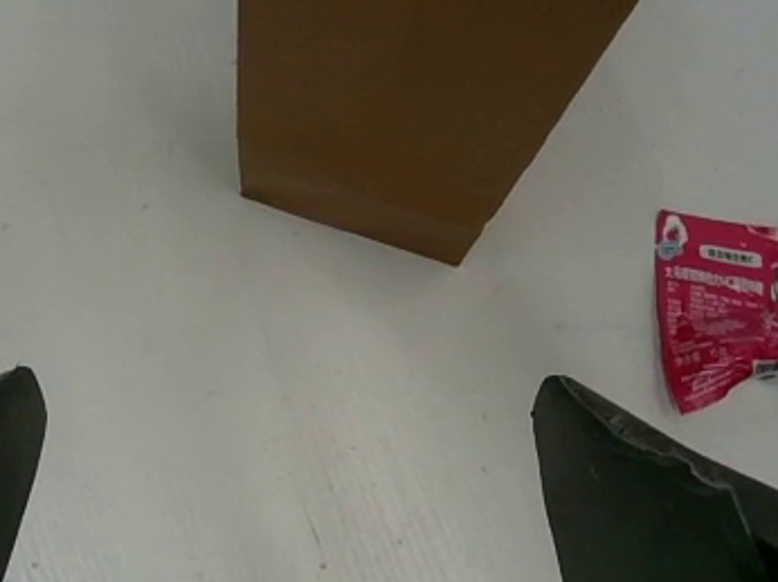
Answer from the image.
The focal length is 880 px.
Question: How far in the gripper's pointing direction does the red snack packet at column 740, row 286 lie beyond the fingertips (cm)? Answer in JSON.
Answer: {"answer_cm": 19.6}

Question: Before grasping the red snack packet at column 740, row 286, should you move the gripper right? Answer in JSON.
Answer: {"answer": true}

